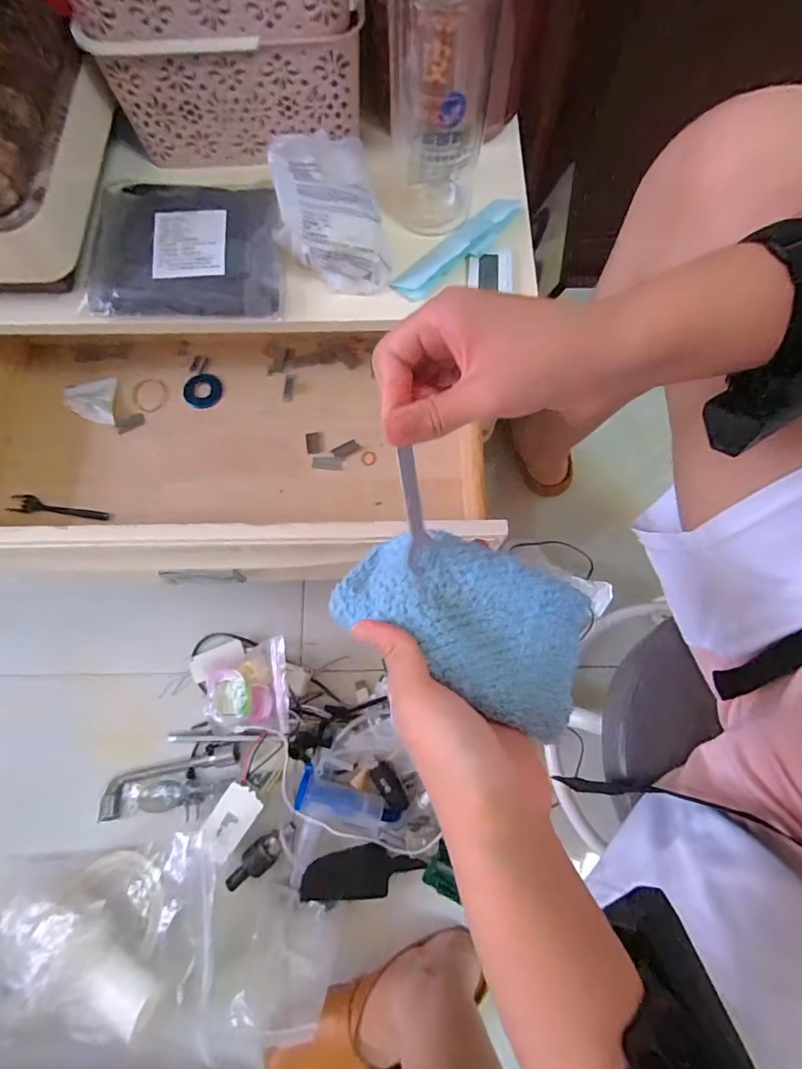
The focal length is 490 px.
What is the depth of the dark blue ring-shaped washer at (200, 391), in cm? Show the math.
Opposite edges: (182, 391), (223, 391)
Physical size ≈ 4.8 cm
Apparent size = 223 - 182 = 41 px
Depth = focal length × physical size / apparent size = 490 × 4.8 / 41 = 57.4 cm
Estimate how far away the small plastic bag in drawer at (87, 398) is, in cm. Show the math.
Opposite edges: (63, 399), (115, 399)
Physical size ≈ 6.0 cm
Apparent size = 115 - 63 = 52 px
Depth = focal length × physical size / apparent size = 490 × 6.0 / 52 = 56.5 cm
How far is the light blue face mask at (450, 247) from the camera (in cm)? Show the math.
Opposite edges: (402, 296), (519, 201)
Physical size ≈ 13.7 cm
Apparent size = √((519 - 402)² + (296 - 201)²) = 151 px
Depth = focal length × physical size / apparent size = 490 × 13.7 / 151 = 44.5 cm
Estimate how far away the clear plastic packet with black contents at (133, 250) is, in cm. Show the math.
Opposite edges: (90, 255), (281, 255)
Physical size ≈ 16.8 cm
Apparent size = 281 - 90 = 191 px
Depth = focal length × physical size / apparent size = 490 × 16.8 / 191 = 43.1 cm
